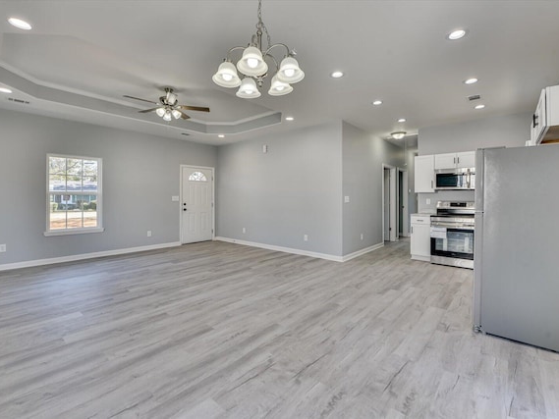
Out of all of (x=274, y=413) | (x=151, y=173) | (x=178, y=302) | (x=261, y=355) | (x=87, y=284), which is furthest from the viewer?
(x=151, y=173)

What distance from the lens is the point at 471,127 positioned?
5065 mm

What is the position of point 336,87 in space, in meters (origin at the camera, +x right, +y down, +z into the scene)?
(0.77, -1.64, 3.64)

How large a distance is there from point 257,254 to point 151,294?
2.65m

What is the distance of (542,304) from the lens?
220 centimetres

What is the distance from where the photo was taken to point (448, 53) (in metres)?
2.74

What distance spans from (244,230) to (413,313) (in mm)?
4928

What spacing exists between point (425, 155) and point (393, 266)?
2423 millimetres

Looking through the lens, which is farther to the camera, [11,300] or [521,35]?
[11,300]

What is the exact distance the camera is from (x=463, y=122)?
5.13m

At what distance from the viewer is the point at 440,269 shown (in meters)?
4.66

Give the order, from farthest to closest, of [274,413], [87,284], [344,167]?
[344,167], [87,284], [274,413]

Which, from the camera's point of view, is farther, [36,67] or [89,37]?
[36,67]

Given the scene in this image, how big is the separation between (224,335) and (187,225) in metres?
5.25

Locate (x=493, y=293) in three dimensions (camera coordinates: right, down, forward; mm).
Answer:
(1970, 776, 2430)

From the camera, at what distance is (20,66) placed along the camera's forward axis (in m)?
3.72

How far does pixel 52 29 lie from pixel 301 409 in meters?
3.59

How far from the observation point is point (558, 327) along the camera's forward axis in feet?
7.01

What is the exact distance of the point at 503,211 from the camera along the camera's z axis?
2.38 meters

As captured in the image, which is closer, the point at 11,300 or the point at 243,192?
the point at 11,300

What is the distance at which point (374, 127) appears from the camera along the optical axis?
5694 millimetres

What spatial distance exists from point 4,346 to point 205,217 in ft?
17.9

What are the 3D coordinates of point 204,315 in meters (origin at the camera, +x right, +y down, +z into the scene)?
(-0.80, 1.14, 2.95)
